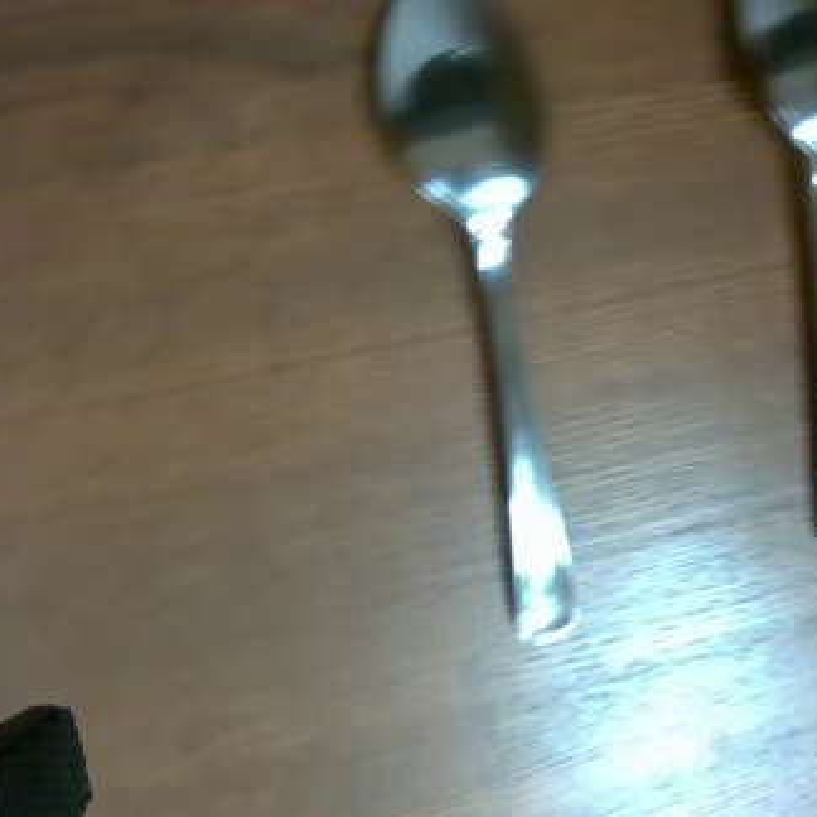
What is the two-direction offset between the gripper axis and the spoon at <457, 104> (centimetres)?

0.3 cm left and 6.5 cm up

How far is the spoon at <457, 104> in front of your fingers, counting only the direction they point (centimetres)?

Around 16.0 cm

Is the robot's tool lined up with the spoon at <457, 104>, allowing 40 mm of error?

No

